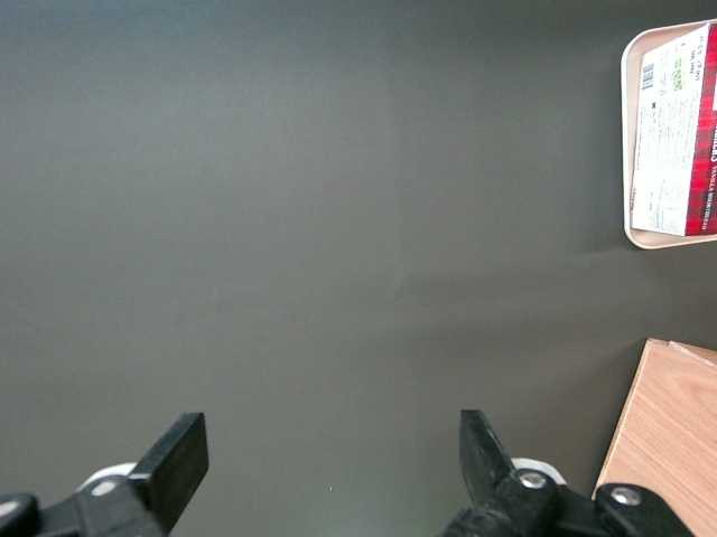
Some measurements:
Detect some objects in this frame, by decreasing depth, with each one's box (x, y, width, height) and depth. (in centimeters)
- light wooden box: [597, 339, 120, 198]; 52.7 cm
- white plastic tray: [621, 19, 96, 230]; 49.6 cm
- red and white box: [631, 23, 86, 213]; 45.3 cm

